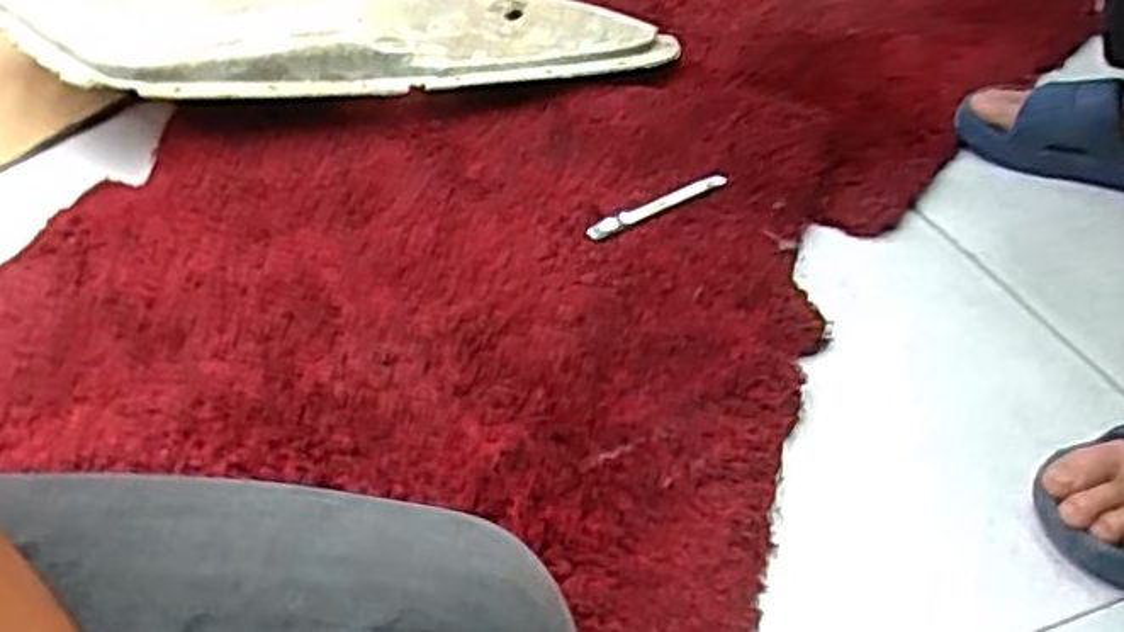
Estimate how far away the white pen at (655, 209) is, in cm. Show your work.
Edges: (587, 236), (722, 175)
Actual size across the view ≈ 11.5 cm
Apparent size = √((722 - 587)² + (236 - 175)²) = 148 px
Focal length ≈ 1060 px
Distance = focal length × actual size / apparent size = 1060 × 11.5 / 148 = 82.4 cm
